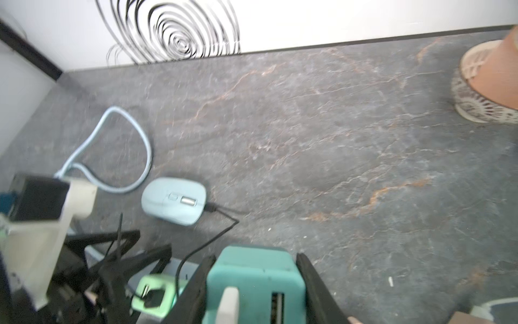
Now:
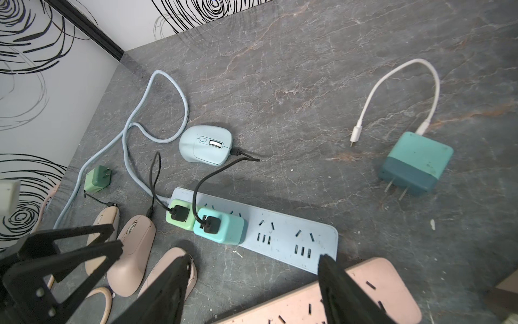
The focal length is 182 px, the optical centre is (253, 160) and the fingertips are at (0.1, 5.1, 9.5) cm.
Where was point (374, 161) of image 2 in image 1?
[341, 221]
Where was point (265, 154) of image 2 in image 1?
[241, 211]
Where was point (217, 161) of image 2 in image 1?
[190, 220]
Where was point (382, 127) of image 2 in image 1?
[344, 190]
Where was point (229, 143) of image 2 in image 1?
[203, 200]
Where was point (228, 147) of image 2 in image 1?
[202, 205]
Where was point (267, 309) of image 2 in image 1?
out of view
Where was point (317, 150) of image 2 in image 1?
[292, 209]
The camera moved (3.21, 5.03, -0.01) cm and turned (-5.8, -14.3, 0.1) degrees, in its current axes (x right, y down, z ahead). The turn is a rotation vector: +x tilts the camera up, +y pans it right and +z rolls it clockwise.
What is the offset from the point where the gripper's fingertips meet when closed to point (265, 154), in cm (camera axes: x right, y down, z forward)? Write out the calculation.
In image 1: (241, 211)
Lens distortion: small, but non-square pixels can throw off triangulation
Estimated depth ≈ 26.6 cm
Right of the camera = (x - centre x) * depth / focal length = (265 - 253) * 26.6 / 182 = 1.8 cm
Down from the camera = (y - centre y) * depth / focal length = (154 - 160) * 26.6 / 182 = -0.9 cm
From the fingertips = (right, down, depth) - fingertips = (1.8, -0.9, 26.6) - (0.1, 5.1, 9.5) = (1.7, -6.0, 17.1) cm
Between the fingers? no
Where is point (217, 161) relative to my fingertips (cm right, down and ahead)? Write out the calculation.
In image 1: (190, 220)
Lens distortion: small, but non-square pixels can throw off triangulation
Estimated depth ≈ 27.3 cm
Right of the camera ≈ -5.4 cm
Down from the camera ≈ 0.0 cm
From the fingertips = (right, down, depth) - fingertips = (-5.4, 0.0, 27.3) - (0.1, 5.1, 9.5) = (-5.5, -5.1, 17.8) cm
Between the fingers? no
